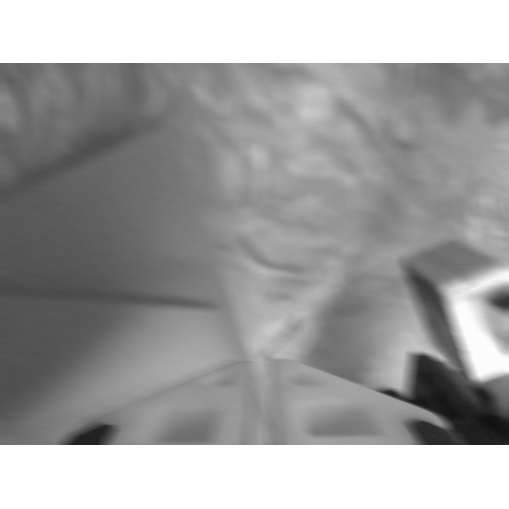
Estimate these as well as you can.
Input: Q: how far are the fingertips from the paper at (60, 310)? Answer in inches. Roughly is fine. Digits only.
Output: 2
